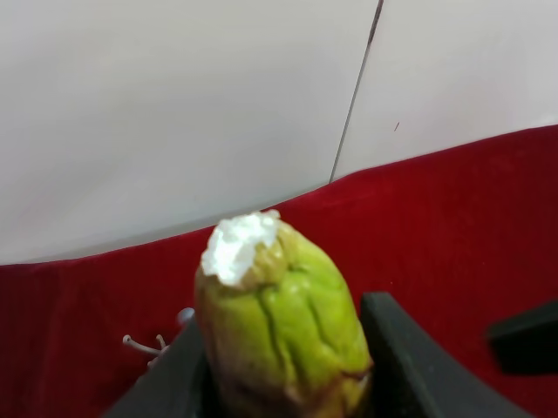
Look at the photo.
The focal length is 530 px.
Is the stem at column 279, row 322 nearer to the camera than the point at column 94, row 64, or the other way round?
The stem at column 279, row 322 is closest.

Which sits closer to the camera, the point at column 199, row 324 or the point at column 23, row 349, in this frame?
It's the point at column 199, row 324.

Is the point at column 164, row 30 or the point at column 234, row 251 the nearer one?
The point at column 234, row 251 is nearer the lens.

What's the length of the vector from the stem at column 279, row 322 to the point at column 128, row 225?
I'd say 47.5 cm.

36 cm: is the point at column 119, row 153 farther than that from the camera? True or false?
True.

